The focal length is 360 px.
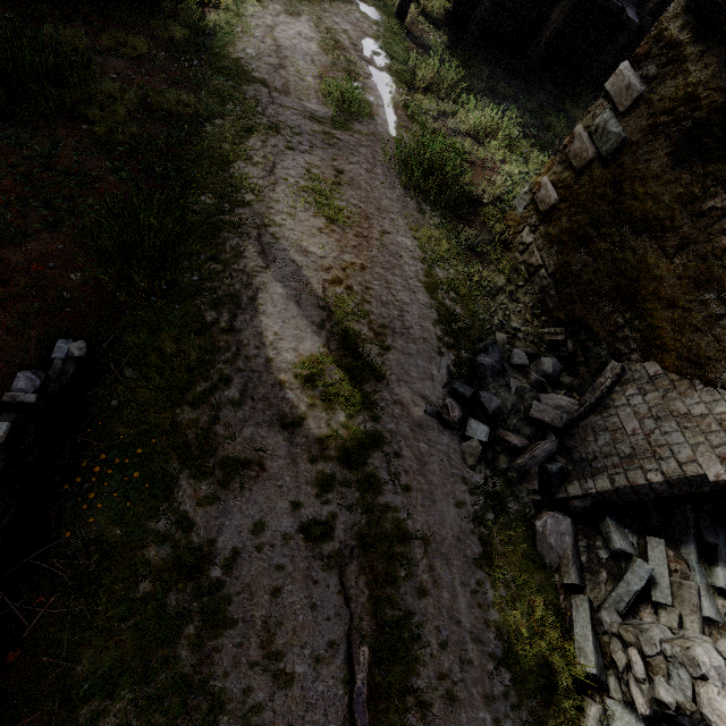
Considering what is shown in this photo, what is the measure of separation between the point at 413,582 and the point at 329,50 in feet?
38.7

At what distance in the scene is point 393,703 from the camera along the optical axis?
10.6 ft

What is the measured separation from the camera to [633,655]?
353 centimetres

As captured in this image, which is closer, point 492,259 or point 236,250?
point 236,250

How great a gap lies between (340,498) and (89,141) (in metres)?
6.72

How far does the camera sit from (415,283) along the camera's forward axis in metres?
5.91

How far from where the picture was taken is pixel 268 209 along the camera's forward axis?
594 cm

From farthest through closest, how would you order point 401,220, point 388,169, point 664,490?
point 388,169, point 401,220, point 664,490

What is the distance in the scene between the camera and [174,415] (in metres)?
3.94

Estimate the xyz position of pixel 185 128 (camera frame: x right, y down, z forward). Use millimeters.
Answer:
(-3171, -4184, 6484)

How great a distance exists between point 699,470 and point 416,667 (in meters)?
3.57

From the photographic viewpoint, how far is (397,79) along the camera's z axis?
9.72m

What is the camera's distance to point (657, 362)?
4871 mm

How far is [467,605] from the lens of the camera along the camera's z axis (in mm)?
3744

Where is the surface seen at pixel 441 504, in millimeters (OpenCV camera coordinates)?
(914, 1637, 4207)

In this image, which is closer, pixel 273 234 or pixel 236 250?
pixel 236 250

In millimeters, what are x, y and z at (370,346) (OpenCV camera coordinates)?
(103, -230, 5074)

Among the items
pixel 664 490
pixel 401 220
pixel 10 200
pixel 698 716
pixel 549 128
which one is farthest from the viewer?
pixel 549 128

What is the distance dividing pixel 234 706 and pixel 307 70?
11178 mm

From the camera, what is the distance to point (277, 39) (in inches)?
347

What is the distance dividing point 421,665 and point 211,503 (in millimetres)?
2509

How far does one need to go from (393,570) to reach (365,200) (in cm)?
601

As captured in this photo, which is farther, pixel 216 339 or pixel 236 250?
pixel 236 250
